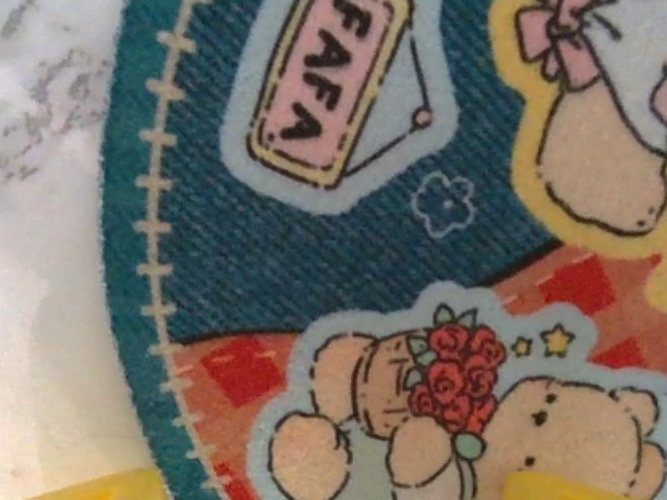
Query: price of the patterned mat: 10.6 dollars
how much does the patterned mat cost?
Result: it costs 10.6 dollars.
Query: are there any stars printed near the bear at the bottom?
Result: yes, there are two little yellow stars near it.
Query: What depth would a depth sensor at the camera report for the surface at (433, 127)? (in centimeters)
Result: 7.7
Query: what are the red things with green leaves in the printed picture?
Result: they're a bouquet of red roses.
Query: dist the cartoon coaster @ (494, 189) to the surface at (598, 409)? (in centimeters)
Result: 3.8
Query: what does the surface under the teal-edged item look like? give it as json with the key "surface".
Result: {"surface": "white with grey marbling"}
Query: At what distance from the camera does the cartoon coaster @ (494, 189) appear? (in centimeters)
Result: 8.0
